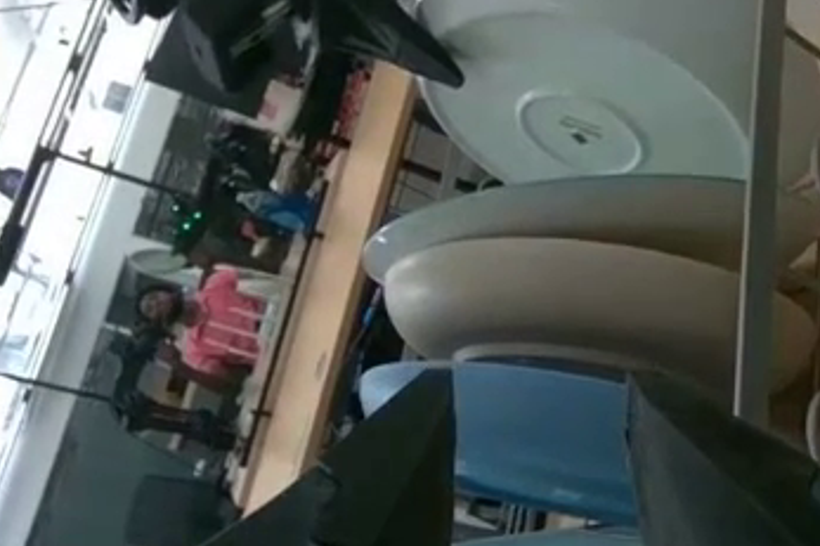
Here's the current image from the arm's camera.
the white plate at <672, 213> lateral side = right
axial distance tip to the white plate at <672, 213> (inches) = 6.2
